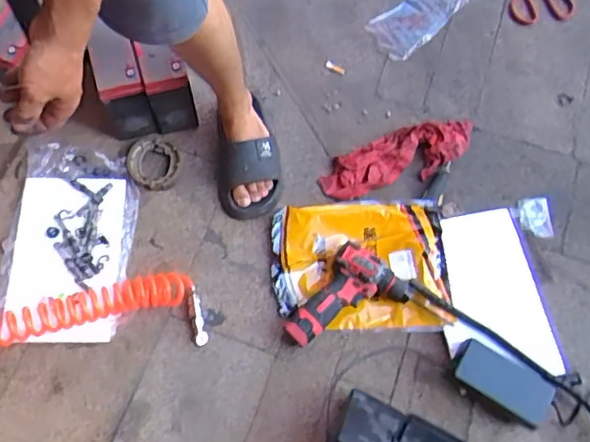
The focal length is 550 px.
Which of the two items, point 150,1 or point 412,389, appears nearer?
point 150,1

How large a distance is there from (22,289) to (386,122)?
71.3cm

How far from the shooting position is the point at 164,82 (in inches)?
36.04

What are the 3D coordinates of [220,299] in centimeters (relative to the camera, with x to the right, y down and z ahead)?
(-12.7, 13.5, 95.0)

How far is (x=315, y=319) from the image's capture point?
0.896 m

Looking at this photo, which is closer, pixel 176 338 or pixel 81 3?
pixel 81 3

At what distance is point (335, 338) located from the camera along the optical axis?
93.3 centimetres

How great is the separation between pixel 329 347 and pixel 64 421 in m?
0.439

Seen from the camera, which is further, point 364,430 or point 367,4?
point 367,4

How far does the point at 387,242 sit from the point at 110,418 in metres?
0.544

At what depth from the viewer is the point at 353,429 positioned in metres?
0.792

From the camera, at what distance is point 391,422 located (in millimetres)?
837

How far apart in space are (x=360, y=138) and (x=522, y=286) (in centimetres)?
40.0

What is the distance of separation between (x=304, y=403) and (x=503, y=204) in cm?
50.9

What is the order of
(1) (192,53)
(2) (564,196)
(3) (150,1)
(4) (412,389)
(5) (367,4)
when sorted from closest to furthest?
(3) (150,1)
(1) (192,53)
(4) (412,389)
(2) (564,196)
(5) (367,4)

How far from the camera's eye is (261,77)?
1.098 metres

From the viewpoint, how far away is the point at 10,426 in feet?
2.859

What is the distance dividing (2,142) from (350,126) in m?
0.649

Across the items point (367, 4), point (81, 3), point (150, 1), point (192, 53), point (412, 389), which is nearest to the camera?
point (81, 3)

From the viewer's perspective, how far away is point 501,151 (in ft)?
3.450

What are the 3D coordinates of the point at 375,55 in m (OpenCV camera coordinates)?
(0.164, -0.338, 1.131)

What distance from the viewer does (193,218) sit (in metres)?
0.993

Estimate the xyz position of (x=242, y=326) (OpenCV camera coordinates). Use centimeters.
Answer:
(-8.9, 17.8, 93.6)
